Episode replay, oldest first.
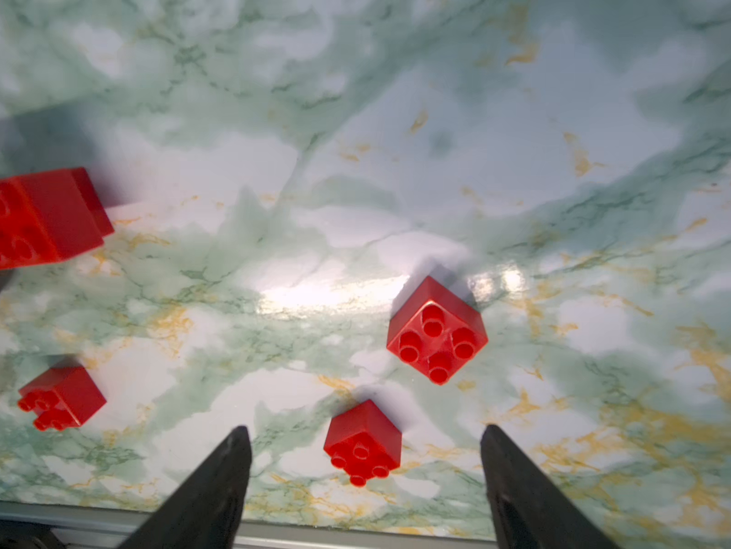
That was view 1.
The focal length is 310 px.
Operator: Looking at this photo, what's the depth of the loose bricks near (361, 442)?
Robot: Estimated at 16.1 cm.
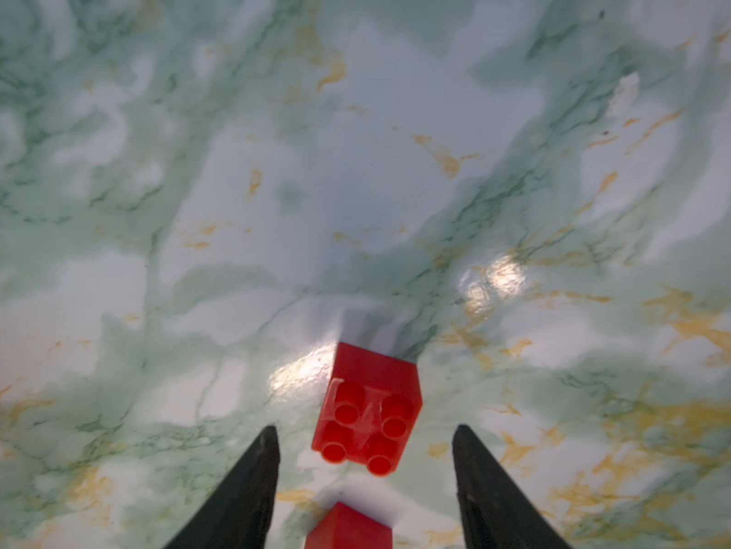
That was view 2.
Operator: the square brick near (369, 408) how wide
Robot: Somewhere near 3.0 cm.
